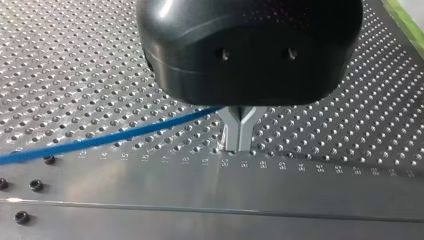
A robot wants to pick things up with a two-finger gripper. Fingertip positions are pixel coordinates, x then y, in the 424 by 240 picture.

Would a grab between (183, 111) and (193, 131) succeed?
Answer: No

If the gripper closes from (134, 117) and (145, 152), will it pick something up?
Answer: Yes

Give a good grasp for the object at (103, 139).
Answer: [[136, 124], [143, 145]]

